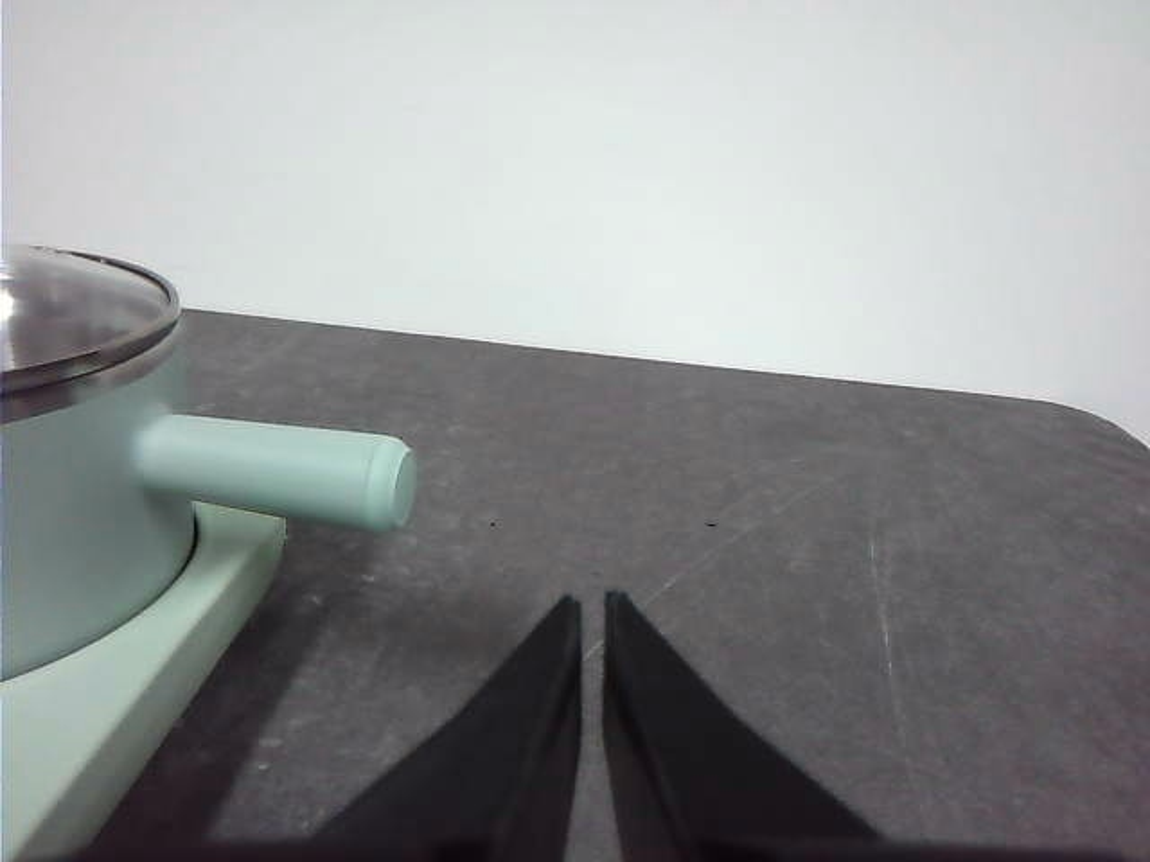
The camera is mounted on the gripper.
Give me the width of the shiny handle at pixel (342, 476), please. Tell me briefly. Looks like 2.7 cm.
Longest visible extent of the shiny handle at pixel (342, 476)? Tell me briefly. I'd put the shiny handle at pixel (342, 476) at 8.5 cm.
